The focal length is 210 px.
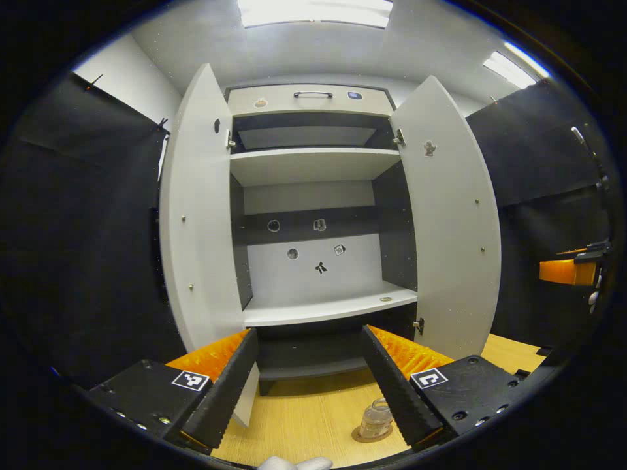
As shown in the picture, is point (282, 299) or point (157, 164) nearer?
point (282, 299)

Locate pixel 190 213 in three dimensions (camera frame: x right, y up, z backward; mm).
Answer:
(-159, 33, -235)

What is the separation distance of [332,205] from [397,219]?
0.775 ft

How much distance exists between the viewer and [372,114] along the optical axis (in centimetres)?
49.2

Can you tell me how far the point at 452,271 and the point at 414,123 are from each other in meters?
0.40

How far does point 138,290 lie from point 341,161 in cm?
100.3

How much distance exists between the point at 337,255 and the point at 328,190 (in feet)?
0.86

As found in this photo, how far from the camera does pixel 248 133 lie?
0.55 m

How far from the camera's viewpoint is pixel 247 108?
44.4 cm

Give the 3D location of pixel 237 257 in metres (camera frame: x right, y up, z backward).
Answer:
(-0.198, -0.067, -0.515)

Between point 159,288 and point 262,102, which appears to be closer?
point 262,102

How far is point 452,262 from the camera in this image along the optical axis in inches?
14.10

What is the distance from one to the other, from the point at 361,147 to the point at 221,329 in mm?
791

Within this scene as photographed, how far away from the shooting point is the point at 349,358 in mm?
483

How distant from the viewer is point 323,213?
2.348ft

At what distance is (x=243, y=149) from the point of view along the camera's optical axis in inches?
24.84

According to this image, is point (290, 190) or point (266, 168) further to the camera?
point (290, 190)

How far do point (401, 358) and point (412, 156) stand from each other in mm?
512

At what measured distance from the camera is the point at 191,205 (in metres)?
0.24

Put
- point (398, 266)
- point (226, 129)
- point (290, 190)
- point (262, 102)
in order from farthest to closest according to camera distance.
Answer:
point (290, 190), point (398, 266), point (262, 102), point (226, 129)

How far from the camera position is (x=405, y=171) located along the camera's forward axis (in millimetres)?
497

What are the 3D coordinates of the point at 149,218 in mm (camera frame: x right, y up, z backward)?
(-796, 95, -781)

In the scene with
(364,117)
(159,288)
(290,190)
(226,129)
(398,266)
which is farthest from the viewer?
(159,288)
